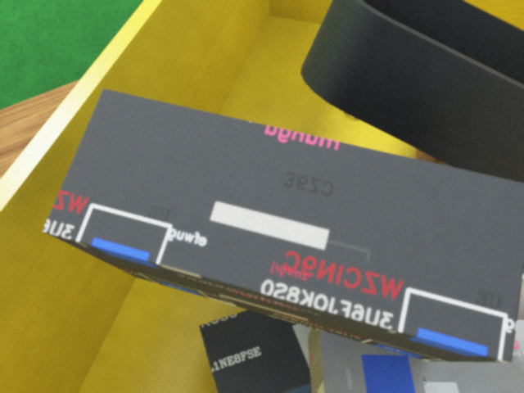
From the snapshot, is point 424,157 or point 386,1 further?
point 424,157

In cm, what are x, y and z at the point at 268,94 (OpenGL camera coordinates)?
(0.6, 10.6, -51.2)

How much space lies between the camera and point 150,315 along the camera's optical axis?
0.36 m

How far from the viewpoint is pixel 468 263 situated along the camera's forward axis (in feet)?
0.54

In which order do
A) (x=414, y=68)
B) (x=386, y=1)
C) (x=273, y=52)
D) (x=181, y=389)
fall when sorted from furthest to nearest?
(x=273, y=52) → (x=386, y=1) → (x=181, y=389) → (x=414, y=68)

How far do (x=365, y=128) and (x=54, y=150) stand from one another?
12.46 inches

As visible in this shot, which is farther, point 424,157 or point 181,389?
point 424,157

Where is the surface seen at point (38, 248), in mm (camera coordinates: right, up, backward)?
(-114, -26, -250)

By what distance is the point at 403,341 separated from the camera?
0.19 metres

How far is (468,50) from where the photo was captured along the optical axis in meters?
0.41

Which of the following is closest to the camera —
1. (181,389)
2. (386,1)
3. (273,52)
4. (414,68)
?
(414,68)

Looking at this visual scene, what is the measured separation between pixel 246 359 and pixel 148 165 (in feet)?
0.49

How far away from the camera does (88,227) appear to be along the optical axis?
17.8cm

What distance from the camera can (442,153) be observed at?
0.904 ft

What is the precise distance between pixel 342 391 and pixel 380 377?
0.84 inches

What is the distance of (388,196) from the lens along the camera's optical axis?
17.3cm

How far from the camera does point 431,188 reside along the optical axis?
17.3 cm

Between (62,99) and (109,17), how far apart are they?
425 millimetres

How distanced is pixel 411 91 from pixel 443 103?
18 millimetres

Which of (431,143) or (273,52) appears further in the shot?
(273,52)

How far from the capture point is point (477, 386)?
24.9 centimetres

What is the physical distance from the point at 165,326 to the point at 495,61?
1.109ft

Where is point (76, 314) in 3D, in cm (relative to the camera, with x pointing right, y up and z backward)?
(-11.5, -7.3, -30.4)
